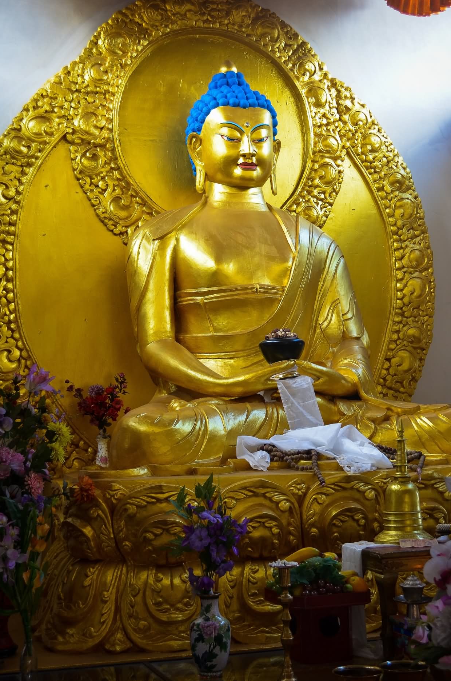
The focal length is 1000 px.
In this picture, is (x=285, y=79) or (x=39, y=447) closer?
(x=39, y=447)

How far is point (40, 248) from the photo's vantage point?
17.4 feet

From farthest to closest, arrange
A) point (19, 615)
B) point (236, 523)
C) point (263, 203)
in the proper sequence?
point (263, 203) > point (19, 615) > point (236, 523)

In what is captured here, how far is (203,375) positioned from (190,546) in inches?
72.5

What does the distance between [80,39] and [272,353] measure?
6.93 ft

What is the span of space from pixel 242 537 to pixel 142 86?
287 centimetres

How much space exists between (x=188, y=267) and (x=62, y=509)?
1.72m

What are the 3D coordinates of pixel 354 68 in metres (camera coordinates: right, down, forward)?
(0.79, -1.66, 6.10)

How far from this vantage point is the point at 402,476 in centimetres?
364

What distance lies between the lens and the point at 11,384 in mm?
5034

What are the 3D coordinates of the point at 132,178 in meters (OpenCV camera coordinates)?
(-0.51, -0.89, 5.52)

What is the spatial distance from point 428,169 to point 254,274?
1594 mm

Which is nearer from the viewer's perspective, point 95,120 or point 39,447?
point 39,447

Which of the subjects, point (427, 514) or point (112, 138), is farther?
point (112, 138)

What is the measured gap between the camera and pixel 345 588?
330cm

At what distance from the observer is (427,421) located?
15.2ft

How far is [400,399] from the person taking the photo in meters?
5.88

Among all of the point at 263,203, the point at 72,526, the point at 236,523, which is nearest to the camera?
the point at 236,523

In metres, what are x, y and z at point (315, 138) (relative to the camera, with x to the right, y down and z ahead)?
(0.53, -1.19, 5.88)

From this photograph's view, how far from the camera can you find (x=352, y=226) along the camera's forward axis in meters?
5.94

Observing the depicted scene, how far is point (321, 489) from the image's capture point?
4.09 m

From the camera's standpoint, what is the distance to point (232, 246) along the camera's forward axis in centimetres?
531

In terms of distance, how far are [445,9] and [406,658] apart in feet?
13.3
